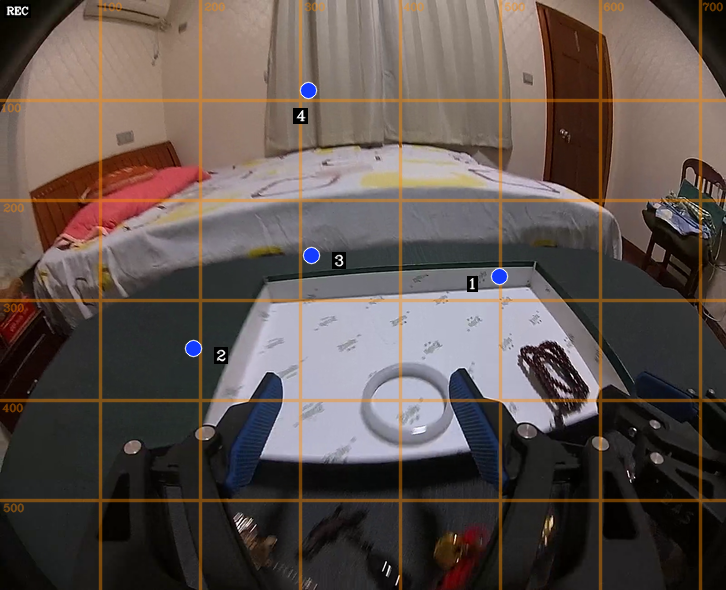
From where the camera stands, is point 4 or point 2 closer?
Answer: point 2
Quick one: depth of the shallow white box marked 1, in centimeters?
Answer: approx. 30.2 cm
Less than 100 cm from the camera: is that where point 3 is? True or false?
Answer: true
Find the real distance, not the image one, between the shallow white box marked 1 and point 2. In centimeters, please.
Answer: approx. 36.3 cm
